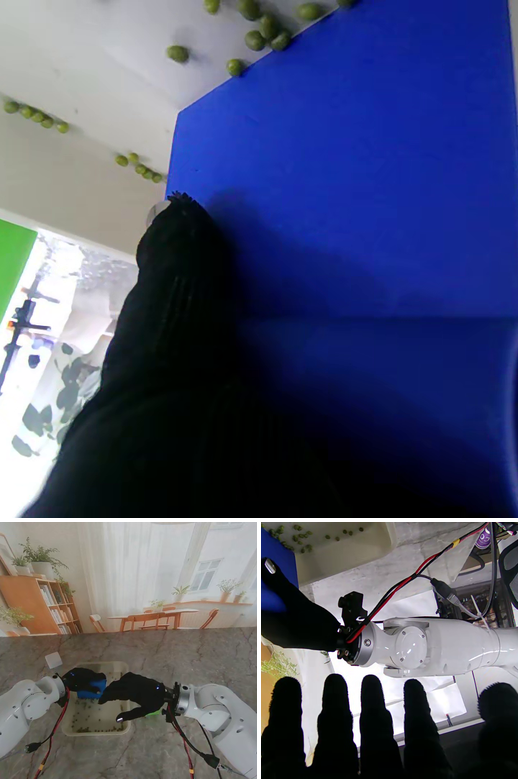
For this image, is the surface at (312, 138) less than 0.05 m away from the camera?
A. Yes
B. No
B
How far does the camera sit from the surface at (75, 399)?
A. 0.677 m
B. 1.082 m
B
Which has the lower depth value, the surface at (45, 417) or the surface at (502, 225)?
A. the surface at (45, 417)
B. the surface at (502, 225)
B
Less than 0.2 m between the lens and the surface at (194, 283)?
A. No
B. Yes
B
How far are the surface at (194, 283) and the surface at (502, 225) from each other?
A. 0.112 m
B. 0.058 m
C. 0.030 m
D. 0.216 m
B
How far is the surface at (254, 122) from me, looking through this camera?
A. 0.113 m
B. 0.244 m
A
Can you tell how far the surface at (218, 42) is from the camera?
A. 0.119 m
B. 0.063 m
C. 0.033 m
A
